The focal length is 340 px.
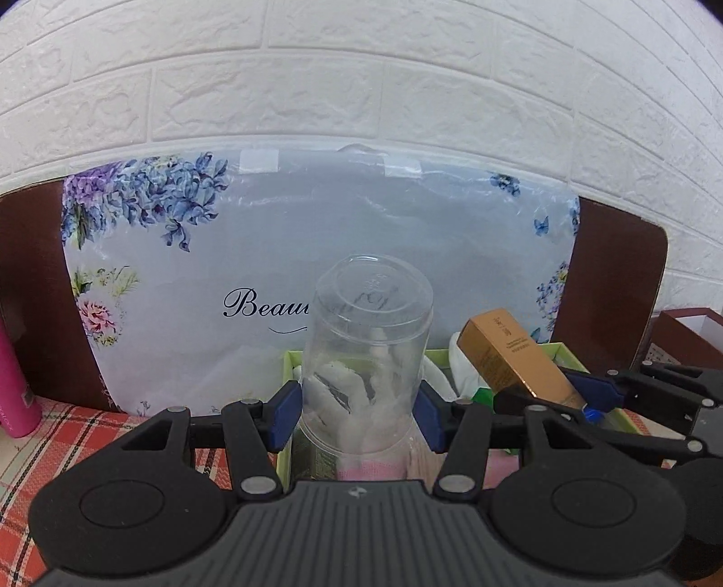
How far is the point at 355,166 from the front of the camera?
0.760 ft

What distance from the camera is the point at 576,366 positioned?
275 mm

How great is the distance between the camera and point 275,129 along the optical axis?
0.232 meters

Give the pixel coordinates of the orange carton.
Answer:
(515, 357)

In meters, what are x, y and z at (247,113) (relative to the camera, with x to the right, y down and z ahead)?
(-0.086, -0.151, 0.222)

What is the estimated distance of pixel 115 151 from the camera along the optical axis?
0.696 ft

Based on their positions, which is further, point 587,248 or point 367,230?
point 587,248

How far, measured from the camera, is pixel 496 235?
26.6 centimetres

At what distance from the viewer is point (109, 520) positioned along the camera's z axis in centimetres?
3.9

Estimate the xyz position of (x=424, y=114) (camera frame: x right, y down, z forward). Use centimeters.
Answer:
(5.5, -15.7, 24.0)

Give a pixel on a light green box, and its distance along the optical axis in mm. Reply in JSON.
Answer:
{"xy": [563, 350], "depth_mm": 299}

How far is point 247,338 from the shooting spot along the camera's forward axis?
27.6cm

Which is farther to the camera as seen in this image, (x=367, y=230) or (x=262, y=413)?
(x=367, y=230)

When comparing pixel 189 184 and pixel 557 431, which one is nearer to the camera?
pixel 557 431

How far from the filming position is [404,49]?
0.701 ft

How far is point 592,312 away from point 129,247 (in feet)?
1.549

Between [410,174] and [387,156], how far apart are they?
0.023 m

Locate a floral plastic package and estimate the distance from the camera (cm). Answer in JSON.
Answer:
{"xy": [271, 253], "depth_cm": 24.8}

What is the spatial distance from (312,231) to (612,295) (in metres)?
0.347

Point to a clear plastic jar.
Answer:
[366,352]

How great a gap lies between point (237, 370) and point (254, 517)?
0.838 ft

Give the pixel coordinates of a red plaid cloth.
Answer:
[59,447]
